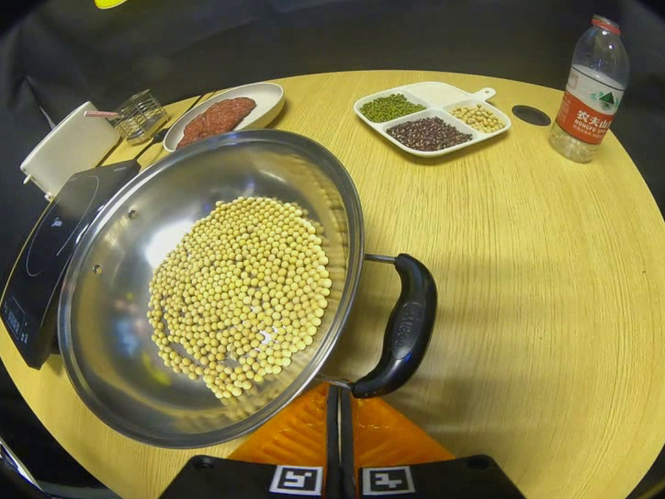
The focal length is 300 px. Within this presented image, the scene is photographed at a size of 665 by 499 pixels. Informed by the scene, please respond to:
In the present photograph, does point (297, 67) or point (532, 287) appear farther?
point (297, 67)

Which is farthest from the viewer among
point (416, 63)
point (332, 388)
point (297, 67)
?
point (297, 67)

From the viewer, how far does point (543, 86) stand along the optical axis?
344mm

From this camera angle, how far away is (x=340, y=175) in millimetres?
174

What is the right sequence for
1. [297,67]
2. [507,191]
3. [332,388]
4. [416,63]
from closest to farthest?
[332,388]
[507,191]
[416,63]
[297,67]

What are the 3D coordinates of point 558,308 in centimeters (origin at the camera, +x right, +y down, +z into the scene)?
(16.2, 4.6, 16.2)

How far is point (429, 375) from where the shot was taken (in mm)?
163

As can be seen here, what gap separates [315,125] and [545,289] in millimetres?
335

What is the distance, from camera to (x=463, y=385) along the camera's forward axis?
6.03 inches

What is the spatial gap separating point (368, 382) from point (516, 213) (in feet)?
0.657

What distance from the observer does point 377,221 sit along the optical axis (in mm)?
244

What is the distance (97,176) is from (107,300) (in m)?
0.268

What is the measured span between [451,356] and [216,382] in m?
0.161

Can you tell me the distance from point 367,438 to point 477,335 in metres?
0.119

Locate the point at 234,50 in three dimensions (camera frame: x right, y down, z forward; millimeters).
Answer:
(-205, -471, 455)

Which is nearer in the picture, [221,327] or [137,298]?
[221,327]

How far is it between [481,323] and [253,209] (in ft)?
0.696

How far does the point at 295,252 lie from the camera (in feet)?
0.730

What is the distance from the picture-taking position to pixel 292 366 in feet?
0.561

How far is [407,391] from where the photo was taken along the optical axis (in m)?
0.160

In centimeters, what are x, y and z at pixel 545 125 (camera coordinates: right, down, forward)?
(27.0, -18.6, 27.6)

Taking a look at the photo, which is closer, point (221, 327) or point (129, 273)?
point (221, 327)

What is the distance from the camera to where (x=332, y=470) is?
0.065 meters
